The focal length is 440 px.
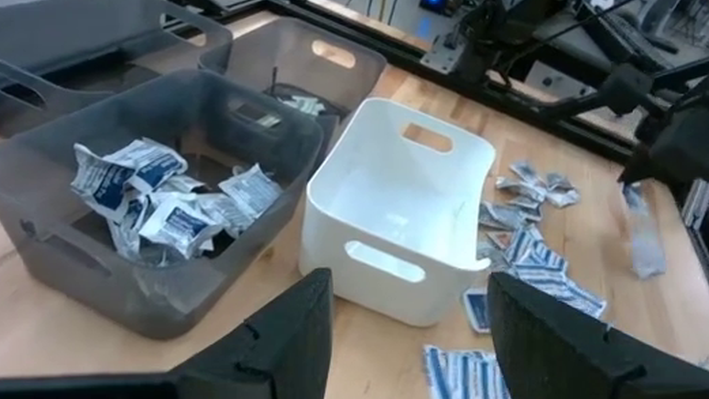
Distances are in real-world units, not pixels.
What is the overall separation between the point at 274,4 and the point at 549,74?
0.611m

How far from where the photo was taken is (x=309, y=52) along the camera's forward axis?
0.553 m

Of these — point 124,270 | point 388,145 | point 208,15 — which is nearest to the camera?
point 124,270

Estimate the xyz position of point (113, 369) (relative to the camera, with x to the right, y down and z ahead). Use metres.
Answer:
(-0.141, 0.100, 0.261)

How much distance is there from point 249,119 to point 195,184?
0.260ft

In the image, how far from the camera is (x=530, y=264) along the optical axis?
1.357 ft

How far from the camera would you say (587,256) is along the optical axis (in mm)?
470

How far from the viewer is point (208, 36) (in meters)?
0.473

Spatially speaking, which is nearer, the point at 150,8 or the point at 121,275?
the point at 121,275

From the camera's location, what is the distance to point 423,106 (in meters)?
0.645

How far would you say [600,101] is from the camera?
446 mm

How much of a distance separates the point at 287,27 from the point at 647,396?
553 millimetres

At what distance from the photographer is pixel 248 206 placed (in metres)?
0.377

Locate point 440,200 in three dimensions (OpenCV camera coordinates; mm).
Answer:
(91, 2, 465)

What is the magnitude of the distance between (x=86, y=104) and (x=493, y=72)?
637 mm

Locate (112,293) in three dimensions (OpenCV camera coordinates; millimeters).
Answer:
(-140, 54, 258)

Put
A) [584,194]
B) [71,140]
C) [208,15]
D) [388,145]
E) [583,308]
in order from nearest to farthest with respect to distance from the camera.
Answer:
1. [71,140]
2. [583,308]
3. [388,145]
4. [584,194]
5. [208,15]

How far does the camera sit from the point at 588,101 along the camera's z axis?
0.657 metres

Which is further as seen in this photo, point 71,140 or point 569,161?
point 569,161

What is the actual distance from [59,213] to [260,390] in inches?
12.66

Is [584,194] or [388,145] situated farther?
[584,194]

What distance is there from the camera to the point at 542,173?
0.589m

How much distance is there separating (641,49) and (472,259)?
2.755 ft
